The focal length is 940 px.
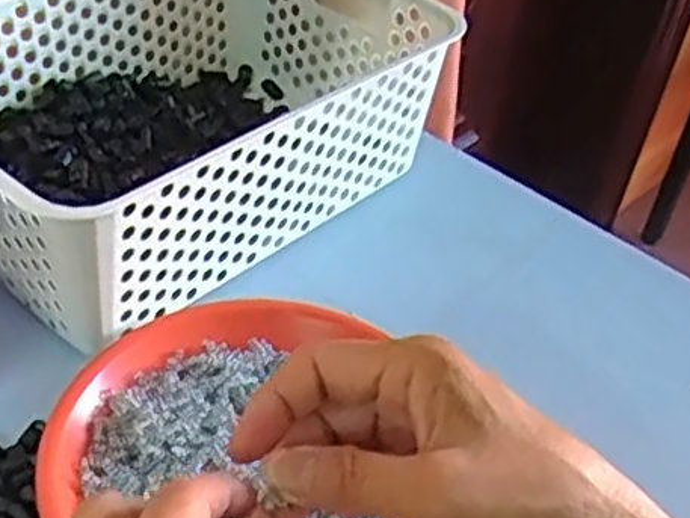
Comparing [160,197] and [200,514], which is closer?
[200,514]

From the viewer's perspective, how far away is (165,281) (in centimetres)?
49.0

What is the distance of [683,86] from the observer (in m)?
1.521

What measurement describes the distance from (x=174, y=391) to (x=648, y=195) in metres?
1.376

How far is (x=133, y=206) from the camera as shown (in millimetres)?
430

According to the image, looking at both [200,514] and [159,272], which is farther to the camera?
[159,272]

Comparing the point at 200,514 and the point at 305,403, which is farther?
the point at 305,403

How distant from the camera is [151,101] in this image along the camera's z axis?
60.8 cm

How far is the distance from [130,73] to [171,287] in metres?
0.201

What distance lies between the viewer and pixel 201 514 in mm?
283

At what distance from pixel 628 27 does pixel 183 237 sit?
3.776ft

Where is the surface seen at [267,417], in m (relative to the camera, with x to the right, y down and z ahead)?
(-0.027, 0.055, 0.330)

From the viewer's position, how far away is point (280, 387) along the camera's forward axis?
0.335 meters

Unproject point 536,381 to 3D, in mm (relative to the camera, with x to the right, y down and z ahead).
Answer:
(133, 85, 663)

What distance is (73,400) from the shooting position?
0.448 meters

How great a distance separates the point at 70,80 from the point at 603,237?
1.163ft

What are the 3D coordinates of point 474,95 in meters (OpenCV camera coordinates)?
(0.207, -0.261, 1.501)

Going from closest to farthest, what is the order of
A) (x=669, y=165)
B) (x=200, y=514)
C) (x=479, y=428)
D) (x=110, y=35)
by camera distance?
(x=200, y=514)
(x=479, y=428)
(x=110, y=35)
(x=669, y=165)

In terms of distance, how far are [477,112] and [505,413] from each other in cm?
122.8

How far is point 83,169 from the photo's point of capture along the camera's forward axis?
52.9cm

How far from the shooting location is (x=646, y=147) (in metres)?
1.602

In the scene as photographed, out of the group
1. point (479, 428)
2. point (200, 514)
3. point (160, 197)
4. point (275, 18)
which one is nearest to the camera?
point (200, 514)

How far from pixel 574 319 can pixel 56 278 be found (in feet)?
1.144
